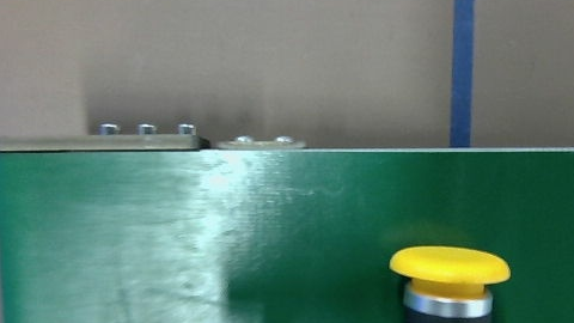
To pick up the yellow cap seen at 441,272, how wide is it across? Tell me briefly.
Close to 0.019 meters.
I want to know how far the yellow cap seen at 441,272 is from the camera. Tell me briefly.
Estimated at 0.196 meters.
How long do you think the yellow cap seen at 441,272 is? Tell me briefly.
Roughly 0.043 meters.
